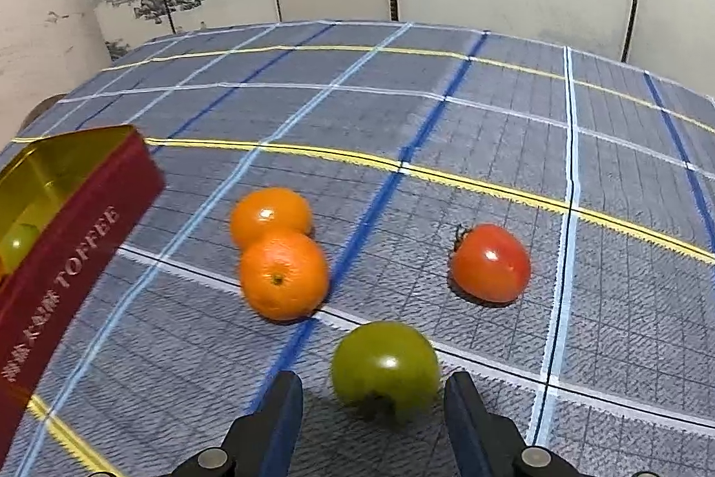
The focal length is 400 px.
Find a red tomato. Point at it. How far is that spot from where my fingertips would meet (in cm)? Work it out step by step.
Where the fingertips would meet: at (374, 389), depth: about 12.9 cm
Red tomato: at (491, 263), depth: about 15.4 cm
Ahead = object depth - fingertip depth = 15.4 - 12.9 = 2.5 cm
Right of the fingertips: about 4.7 cm
Down from the fingertips: about -4.3 cm
Distance = sqrt(ahead^2 + right^2 + down^2) = sqrt(2.5^2 + 4.7^2 + (-4.3)^2) = 6.8 cm
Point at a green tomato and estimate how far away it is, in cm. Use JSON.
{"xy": [385, 371], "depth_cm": 12.1}
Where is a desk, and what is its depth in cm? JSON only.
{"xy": [633, 203], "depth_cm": 20.6}
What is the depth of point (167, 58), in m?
0.480
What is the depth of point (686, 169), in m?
0.229
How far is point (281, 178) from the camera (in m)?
0.239
